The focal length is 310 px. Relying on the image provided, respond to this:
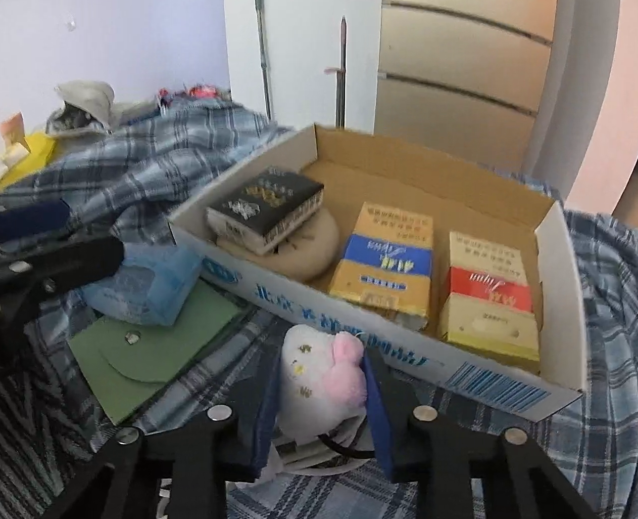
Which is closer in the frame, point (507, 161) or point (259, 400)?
point (259, 400)

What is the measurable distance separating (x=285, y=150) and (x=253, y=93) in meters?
1.58

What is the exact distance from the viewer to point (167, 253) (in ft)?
0.51

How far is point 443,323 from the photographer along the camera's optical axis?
15.1 centimetres

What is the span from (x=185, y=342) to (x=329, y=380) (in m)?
0.09

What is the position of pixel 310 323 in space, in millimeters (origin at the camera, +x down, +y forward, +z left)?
(33, 157, 4)

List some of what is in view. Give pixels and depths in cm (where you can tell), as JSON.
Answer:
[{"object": "beige round cushion", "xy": [313, 251], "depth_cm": 18.6}, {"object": "cardboard box", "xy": [369, 337]}]

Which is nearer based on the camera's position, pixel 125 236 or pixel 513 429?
pixel 513 429

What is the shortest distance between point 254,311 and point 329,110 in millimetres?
1542

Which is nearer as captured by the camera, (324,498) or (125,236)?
(324,498)

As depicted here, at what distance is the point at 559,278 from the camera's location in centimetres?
16.4

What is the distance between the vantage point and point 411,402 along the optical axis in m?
0.08

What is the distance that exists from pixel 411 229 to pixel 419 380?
0.10m

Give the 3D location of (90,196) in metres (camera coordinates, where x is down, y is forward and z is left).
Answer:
(-0.068, 0.248, 0.231)

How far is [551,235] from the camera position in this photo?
0.20 metres

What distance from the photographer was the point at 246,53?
1393mm

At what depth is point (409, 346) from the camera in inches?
5.06

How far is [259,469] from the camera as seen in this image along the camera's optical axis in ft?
0.21
